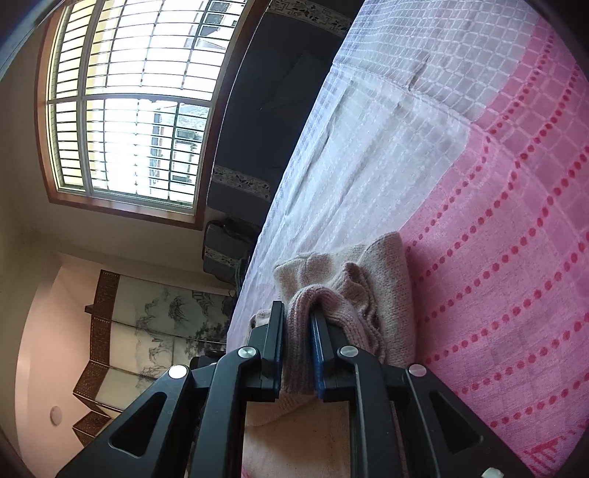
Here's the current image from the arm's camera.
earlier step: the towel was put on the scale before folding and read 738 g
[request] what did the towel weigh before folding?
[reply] 738 g
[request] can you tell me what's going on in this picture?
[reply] a black two-fingered gripper is pinching a bunched-up beige towel on a patterned cloth, in a room with a big barred window and a folding screen behind.
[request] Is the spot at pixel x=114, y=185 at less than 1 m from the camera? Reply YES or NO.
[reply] NO
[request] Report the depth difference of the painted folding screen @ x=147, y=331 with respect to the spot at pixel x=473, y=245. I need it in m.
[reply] Looks like 1.653 m.
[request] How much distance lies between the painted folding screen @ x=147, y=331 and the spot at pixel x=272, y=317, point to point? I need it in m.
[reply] Best guess: 2.236 m.
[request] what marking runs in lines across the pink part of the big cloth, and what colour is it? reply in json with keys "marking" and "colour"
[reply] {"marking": "dots", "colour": "red"}
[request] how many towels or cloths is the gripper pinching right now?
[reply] just one
